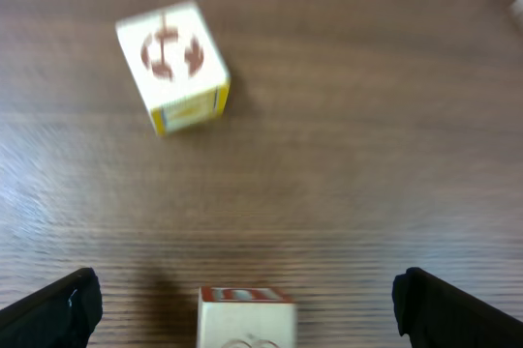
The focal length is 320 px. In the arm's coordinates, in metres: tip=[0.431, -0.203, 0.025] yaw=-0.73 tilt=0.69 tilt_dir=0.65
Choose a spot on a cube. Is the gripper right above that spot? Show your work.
Cube: pixel (177, 67)
Going straight down, the gripper lands at: (237, 275)
Error right in the picture ≈ -0.025 m
Error up in the picture ≈ 0.070 m
Picture right, in the arm's axes = (cos(yaw), sin(yaw)) = (cos(-0.73), sin(-0.73)) = (0.745, -0.667)
Picture up, in the arm's axes = (-sin(yaw), cos(yaw)) = (0.667, 0.745)
Move = error right × picture right + error up × picture up = -0.025 × (0.745, -0.667) + 0.070 × (0.667, 0.745) = (0.028, 0.069) m
Target = tip + move = (0.431, -0.203) + (0.028, 0.069) = (0.459, -0.134) m
Length of the move = √(0.028² + 0.069²) = 0.074 m
Lined up (within 0.02 m)? 0.074 ≥ 0.02, so no
